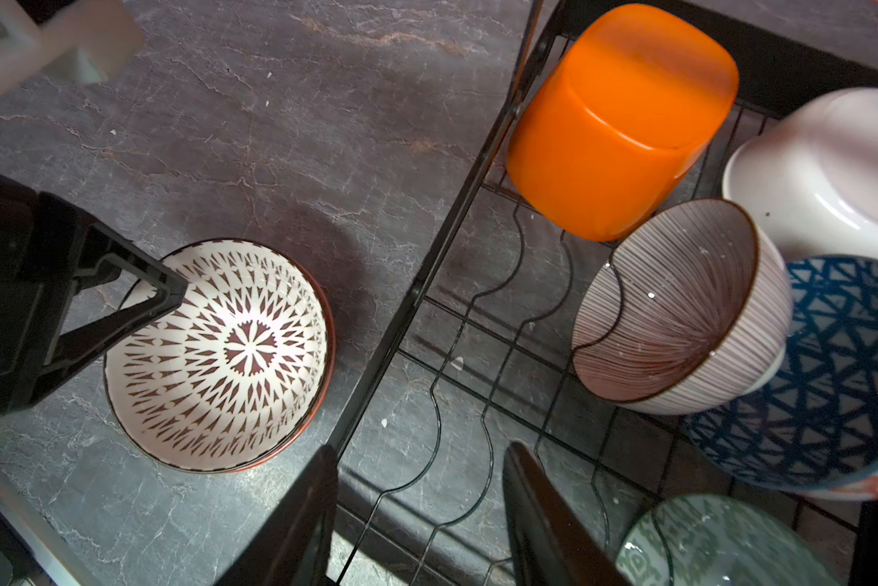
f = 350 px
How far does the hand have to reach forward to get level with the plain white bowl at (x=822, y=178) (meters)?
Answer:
0.132 m
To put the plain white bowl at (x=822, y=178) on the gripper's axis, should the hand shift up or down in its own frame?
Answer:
Up
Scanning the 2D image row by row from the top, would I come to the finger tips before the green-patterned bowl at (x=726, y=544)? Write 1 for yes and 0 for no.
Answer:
1
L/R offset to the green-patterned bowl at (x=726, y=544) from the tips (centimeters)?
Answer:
Right: 16.4 cm
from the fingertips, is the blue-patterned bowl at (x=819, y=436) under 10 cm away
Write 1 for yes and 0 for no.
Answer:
0
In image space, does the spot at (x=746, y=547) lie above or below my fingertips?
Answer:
Below
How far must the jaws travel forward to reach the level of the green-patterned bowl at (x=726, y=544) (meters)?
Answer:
0.043 m
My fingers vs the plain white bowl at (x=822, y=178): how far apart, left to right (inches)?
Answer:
Right: 8.8 in
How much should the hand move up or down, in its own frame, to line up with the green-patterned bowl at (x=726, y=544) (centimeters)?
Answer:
Down: 11.6 cm
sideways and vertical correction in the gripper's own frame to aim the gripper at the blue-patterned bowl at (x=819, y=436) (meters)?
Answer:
Right: 0.213 m and down: 0.068 m
